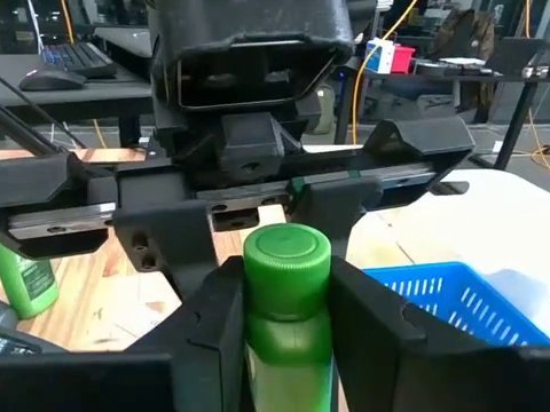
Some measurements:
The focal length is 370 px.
### Suppose the green bottle @ (25, 275) gets towed away from the cap @ (285, 246). Which side of the green bottle @ (25, 275) is at the front, right or left?
left

### If the camera were focused on the cap @ (285, 246), would switching to the green bottle @ (25, 275) mean focusing farther away?
yes

### Suppose I rotate this shot 90° clockwise to make it portrait. Will the green bottle @ (25, 275) sit lower or higher in the frame than the cap @ (285, 246)?
higher

